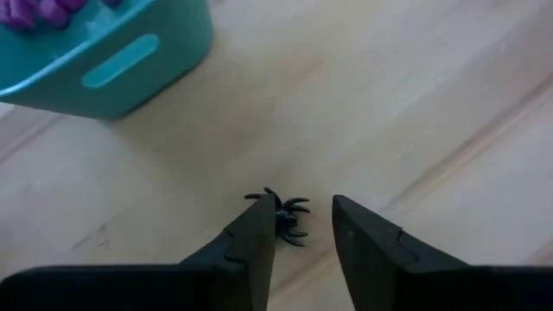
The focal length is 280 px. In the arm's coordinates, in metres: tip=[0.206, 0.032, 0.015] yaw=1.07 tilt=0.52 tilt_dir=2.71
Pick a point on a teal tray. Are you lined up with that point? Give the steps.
Teal tray: at (87, 70)
Spot straight below the gripper: (302, 206)
Gap right in the picture ≈ -0.077 m
Gap up in the picture ≈ 0.048 m
Picture right, in the arm's axes = (cos(yaw), sin(yaw)) = (cos(1.07), sin(1.07)) = (0.480, 0.877)
Picture up, in the arm's axes = (-sin(yaw), cos(yaw)) = (-0.877, 0.480)
Move = gap right · picture right + gap up · picture up = -0.077 · (0.480, 0.877) + 0.048 · (-0.877, 0.480) = (-0.079, -0.044) m
Target = tip + move = (0.206, 0.032) + (-0.079, -0.044) = (0.127, -0.012) m
Length of the move = √((-0.079)² + (-0.044)²) = 0.090 m
Lined up (within 0.02 m)? 0.090 ≥ 0.02, so no
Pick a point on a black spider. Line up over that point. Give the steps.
Black spider: at (287, 219)
Spot straight below the gripper: (302, 206)
Gap right in the picture ≈ -0.007 m
Gap up in the picture ≈ -0.006 m
Picture right, in the arm's axes = (cos(yaw), sin(yaw)) = (cos(1.07), sin(1.07)) = (0.480, 0.877)
Picture up, in the arm's axes = (-sin(yaw), cos(yaw)) = (-0.877, 0.480)
Move = gap right · picture right + gap up · picture up = -0.007 · (0.480, 0.877) + (-0.006) · (-0.877, 0.480) = (0.002, -0.009) m
Target = tip + move = (0.206, 0.032) + (0.002, -0.009) = (0.208, 0.023) m
Length of the move = √(0.002² + (-0.009)²) = 0.009 m
Already lined up (within 0.02 m)? 0.009 < 0.02, so yes
